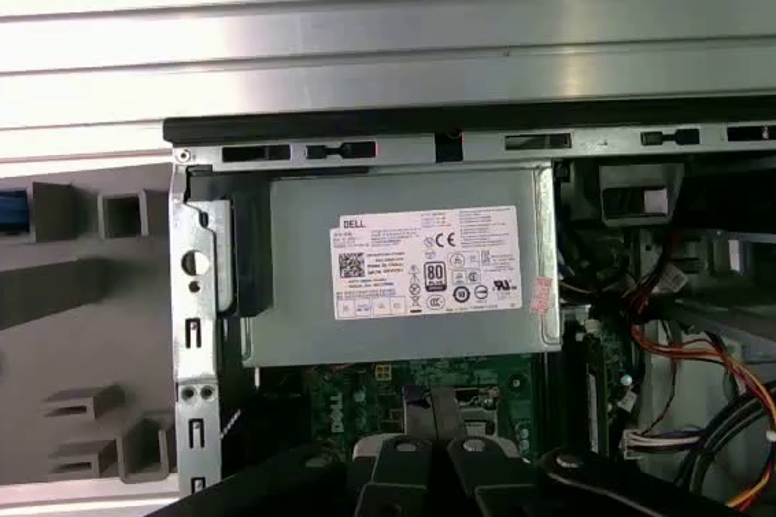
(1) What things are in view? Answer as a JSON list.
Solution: ["power supply", "label", "computer case", "green circuit board", "cables", "gripper", "grey plastic fixture", "metal rails"]
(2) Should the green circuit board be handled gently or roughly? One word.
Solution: Gently
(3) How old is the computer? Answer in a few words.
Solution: Can't tell from the photo.
(4) Tell me if the power supply at (x=399, y=272) is wider than 7 in.
Solution: no
(5) Need the power supply at (x=399, y=272)'s length. [inches]
Solution: It's about 4.6 in long.
